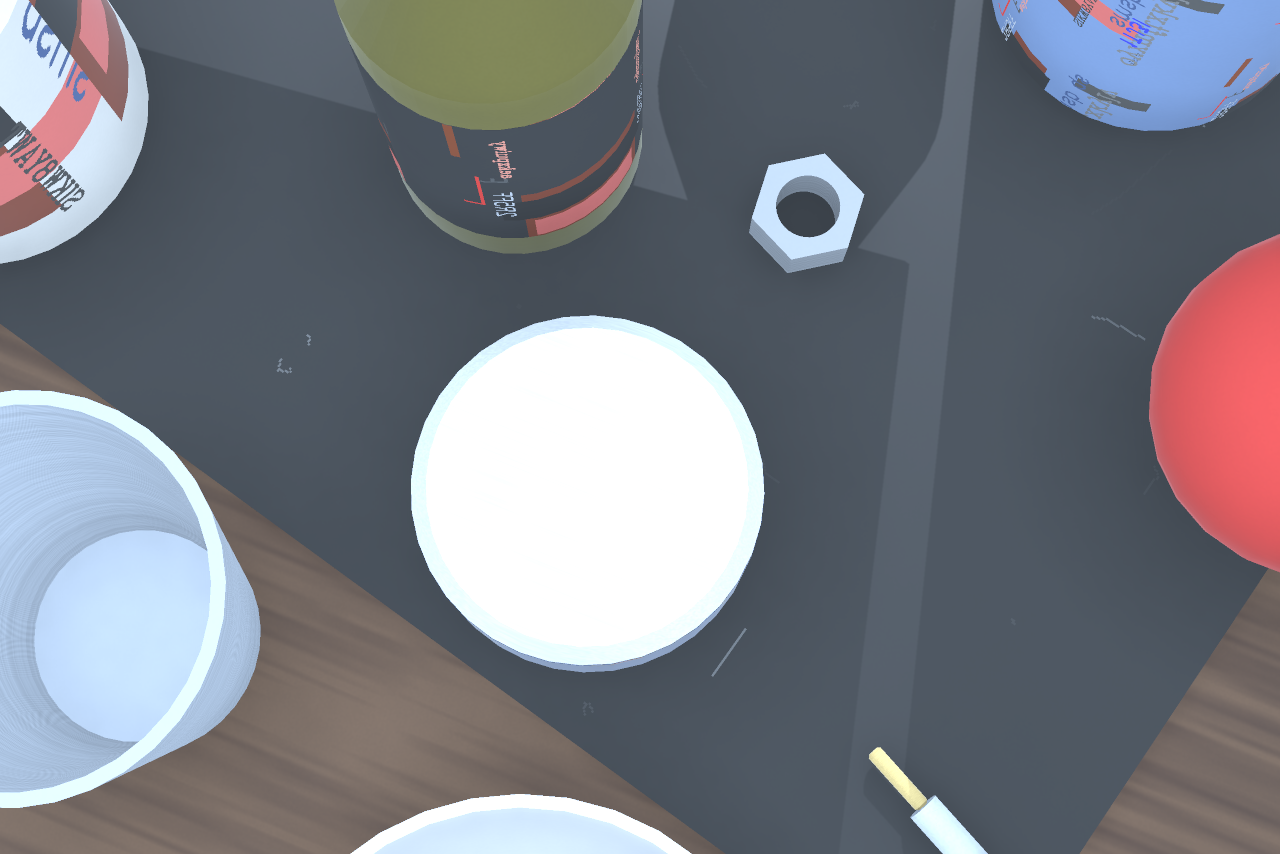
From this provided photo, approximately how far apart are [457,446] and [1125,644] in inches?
6.91

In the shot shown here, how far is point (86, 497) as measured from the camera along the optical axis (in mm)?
469

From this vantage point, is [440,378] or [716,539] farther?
[440,378]

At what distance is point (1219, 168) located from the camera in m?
0.52

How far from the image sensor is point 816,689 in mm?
495

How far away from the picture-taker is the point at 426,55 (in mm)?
398

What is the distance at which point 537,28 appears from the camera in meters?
0.39

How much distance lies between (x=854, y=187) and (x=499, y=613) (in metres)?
0.14

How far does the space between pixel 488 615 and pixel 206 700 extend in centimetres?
7.3

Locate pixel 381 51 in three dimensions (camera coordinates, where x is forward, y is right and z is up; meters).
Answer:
(0.403, -0.053, 0.077)

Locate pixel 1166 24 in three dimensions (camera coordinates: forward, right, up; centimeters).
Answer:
(45.2, 12.1, 9.2)

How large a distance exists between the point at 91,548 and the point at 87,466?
0.194ft

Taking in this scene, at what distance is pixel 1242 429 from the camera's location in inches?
17.36

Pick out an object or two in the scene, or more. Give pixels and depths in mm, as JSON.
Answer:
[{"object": "cup", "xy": [107, 600], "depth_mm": 497}, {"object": "nut", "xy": [816, 182], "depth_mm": 510}]

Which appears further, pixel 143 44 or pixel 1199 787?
pixel 143 44

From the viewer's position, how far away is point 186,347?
51.1 cm

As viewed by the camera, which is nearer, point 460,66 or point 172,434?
point 460,66

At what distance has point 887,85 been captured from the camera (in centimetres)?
52.5
